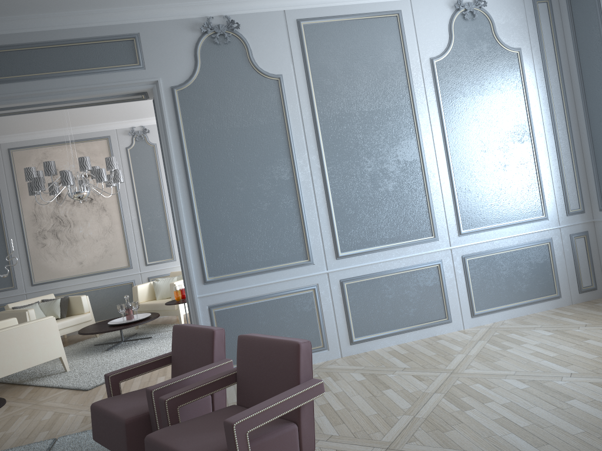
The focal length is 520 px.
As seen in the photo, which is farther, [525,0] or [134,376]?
[525,0]

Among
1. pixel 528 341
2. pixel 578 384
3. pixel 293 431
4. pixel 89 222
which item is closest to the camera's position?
pixel 293 431

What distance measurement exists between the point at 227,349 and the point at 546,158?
9.87 ft

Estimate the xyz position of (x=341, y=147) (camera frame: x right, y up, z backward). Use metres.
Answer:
(0.31, 0.53, -3.99)

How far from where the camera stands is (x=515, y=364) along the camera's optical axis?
321 centimetres

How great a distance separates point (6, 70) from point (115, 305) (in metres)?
4.22

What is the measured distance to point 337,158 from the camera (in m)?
3.98

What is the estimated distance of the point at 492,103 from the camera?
167 inches

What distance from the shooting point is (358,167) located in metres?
4.01

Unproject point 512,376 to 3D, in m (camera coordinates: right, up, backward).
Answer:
(1.23, -0.93, -3.03)

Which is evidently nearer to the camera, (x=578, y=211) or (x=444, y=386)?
(x=444, y=386)

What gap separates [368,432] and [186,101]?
2.51m

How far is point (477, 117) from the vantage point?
4.22 meters

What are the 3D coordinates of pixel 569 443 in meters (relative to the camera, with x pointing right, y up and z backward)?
(1.13, -0.96, -2.20)

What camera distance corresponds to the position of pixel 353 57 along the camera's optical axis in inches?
158

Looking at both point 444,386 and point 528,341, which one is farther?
point 528,341

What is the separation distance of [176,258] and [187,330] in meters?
4.55

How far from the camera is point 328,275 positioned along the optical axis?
13.0 feet

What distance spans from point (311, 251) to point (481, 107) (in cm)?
182

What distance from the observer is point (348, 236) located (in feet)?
13.1

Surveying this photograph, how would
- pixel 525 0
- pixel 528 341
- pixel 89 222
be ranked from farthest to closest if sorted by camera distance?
pixel 89 222 > pixel 525 0 > pixel 528 341

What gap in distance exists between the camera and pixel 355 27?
403cm

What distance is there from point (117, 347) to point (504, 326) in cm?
395
